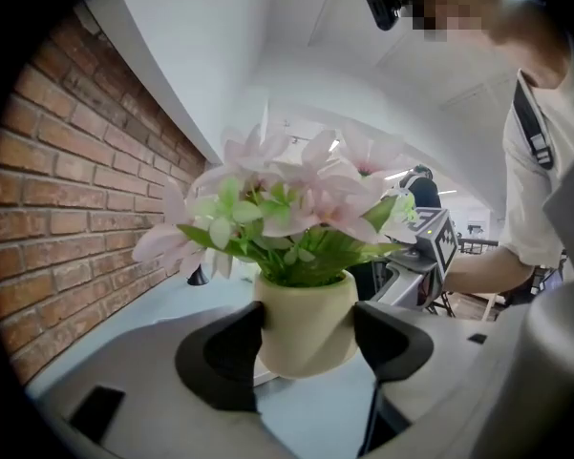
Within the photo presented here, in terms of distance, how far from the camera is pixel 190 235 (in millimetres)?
88

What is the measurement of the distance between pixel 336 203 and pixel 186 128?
2.375 ft

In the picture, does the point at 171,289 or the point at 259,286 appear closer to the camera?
the point at 259,286

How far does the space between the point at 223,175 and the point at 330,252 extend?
8.8cm

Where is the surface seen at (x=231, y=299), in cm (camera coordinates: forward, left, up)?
(47.6, 20.3, -24.9)

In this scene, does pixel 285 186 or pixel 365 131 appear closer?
pixel 285 186

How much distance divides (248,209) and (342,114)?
1557mm

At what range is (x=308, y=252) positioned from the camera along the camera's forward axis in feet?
0.308

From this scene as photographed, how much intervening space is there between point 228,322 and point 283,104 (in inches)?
59.88

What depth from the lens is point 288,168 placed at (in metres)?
0.081

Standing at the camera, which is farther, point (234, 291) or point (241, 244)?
point (234, 291)

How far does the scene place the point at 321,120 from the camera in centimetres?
121.5

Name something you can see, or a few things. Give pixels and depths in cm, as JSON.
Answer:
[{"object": "cream pot", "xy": [303, 320], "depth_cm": 8.9}]

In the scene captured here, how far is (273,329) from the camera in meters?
0.096

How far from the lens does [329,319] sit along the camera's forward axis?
89 mm

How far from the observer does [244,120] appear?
86.7 cm

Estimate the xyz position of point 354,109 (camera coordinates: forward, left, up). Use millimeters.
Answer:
(1088, -643, 1207)

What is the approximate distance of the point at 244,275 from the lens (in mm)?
652
